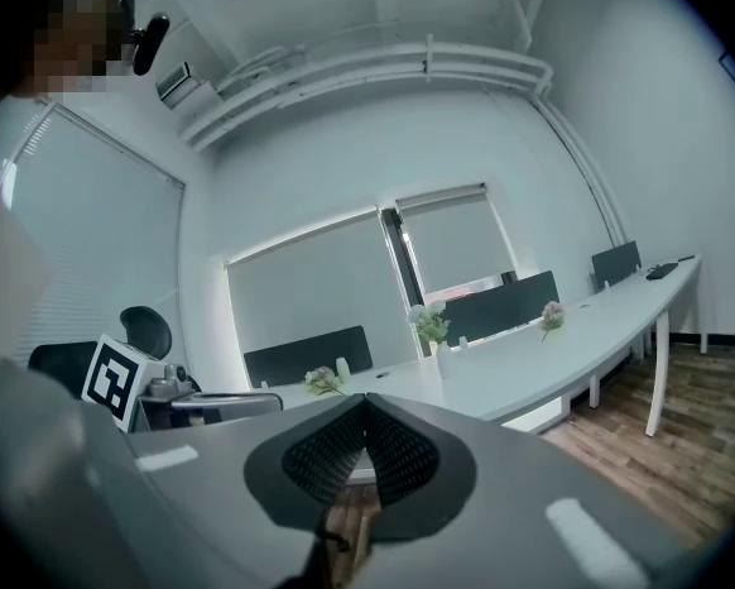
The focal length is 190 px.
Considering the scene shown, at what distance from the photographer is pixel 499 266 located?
1156 mm

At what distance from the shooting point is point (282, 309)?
1246mm

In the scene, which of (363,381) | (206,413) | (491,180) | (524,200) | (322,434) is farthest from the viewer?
(491,180)

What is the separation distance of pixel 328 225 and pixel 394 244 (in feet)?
1.551

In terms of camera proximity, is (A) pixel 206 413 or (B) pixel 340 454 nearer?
(B) pixel 340 454

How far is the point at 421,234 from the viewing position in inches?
48.67

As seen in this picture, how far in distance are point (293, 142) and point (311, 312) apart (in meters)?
1.372

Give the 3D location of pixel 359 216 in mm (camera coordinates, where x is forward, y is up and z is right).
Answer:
(1253, 530, -57)

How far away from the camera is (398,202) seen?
125.5 cm

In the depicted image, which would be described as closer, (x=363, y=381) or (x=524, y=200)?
(x=363, y=381)

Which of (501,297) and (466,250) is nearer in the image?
(501,297)

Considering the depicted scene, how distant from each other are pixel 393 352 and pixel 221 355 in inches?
46.54

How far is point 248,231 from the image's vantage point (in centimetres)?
119.3

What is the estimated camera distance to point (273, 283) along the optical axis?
1.275 meters

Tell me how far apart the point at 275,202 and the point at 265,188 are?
0.187 m

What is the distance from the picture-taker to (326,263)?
1.242m

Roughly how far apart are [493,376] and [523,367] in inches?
4.08

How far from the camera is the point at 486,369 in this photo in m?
0.564

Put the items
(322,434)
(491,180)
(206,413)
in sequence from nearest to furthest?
(322,434), (206,413), (491,180)

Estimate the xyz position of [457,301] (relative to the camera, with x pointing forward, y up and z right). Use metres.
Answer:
(0.916, -0.034, 0.459)

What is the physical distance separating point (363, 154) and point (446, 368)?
4.547 ft

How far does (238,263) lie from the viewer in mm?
1338

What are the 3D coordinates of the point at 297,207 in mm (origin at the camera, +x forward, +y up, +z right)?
(1167, 573, -462)
